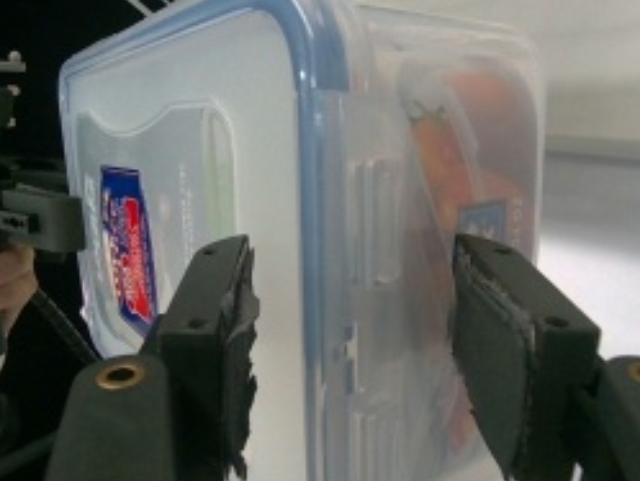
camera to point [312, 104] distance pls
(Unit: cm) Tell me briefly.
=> Estimated at 8.4cm.
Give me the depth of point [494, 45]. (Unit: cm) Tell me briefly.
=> Approximately 12.3cm.
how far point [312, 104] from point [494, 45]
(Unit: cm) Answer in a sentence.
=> I'd say 6.0cm.
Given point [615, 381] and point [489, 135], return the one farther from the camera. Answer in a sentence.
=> Point [489, 135] is further.
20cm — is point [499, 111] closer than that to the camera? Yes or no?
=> Yes.
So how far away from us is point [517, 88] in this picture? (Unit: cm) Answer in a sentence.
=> It's about 12.8cm away.
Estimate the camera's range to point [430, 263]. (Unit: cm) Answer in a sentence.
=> Point [430, 263] sits about 9.9cm away.
